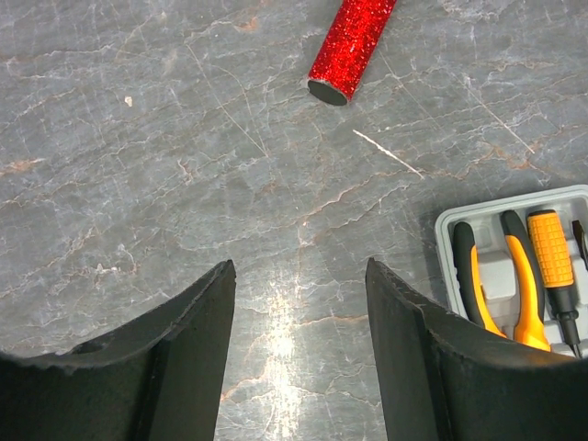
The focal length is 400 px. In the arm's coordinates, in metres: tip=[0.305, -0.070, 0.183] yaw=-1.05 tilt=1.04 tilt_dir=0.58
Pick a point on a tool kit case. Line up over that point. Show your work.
Tool kit case: at (579, 204)
Spot straight below the gripper: (324, 279)
Error right in the picture ≈ 0.189 m
Error up in the picture ≈ 0.053 m
Picture right, in the arm's axes = (cos(yaw), sin(yaw)) = (cos(-1.05), sin(-1.05)) = (0.498, -0.867)
Picture up, in the arm's axes = (-sin(yaw), cos(yaw)) = (0.867, 0.498)
Move = error right * picture right + error up * picture up = 0.189 * (0.498, -0.867) + 0.053 * (0.867, 0.498) = (0.140, -0.137) m
New position = tip + move = (0.305, -0.070) + (0.140, -0.137) = (0.445, -0.207) m
Distance to move = sqrt(0.140^2 + (-0.137)^2) = 0.196 m
Lined up before the move (within 0.02 m)? 0.196 >= 0.02, so no
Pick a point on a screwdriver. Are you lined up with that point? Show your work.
Screwdriver: at (544, 222)
Spot straight below the gripper: (324, 279)
Error right in the picture ≈ 0.161 m
Error up in the picture ≈ 0.038 m
Picture right, in the arm's axes = (cos(yaw), sin(yaw)) = (cos(-1.05), sin(-1.05)) = (0.498, -0.867)
Picture up, in the arm's axes = (-sin(yaw), cos(yaw)) = (0.867, 0.498)
Move = error right * picture right + error up * picture up = 0.161 * (0.498, -0.867) + 0.038 * (0.867, 0.498) = (0.113, -0.121) m
New position = tip + move = (0.305, -0.070) + (0.113, -0.121) = (0.418, -0.191) m
Distance to move = sqrt(0.113^2 + (-0.121)^2) = 0.166 m
Lined up (within 0.02 m)? 0.166 >= 0.02, so no
